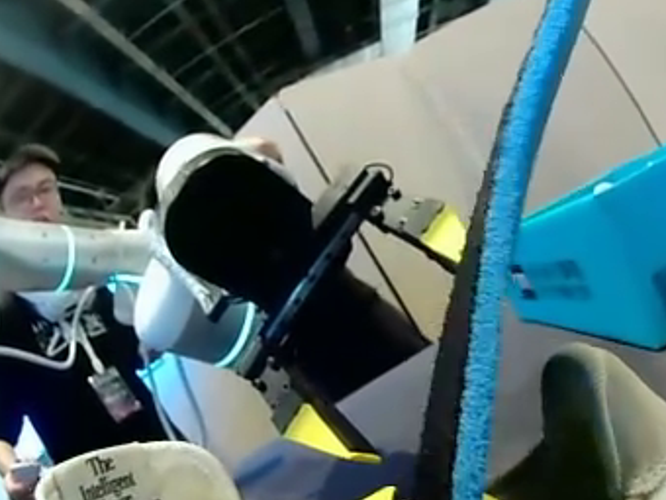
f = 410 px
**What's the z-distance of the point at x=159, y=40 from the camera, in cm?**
Around 405.3 cm.

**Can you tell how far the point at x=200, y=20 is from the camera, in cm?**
It's roughly 412.0 cm from the lens.

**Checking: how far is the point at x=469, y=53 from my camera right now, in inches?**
68.4 in.

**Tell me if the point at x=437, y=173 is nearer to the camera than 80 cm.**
No.

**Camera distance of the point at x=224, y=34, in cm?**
Roughly 451.3 cm.

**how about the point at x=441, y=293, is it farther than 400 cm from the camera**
No.

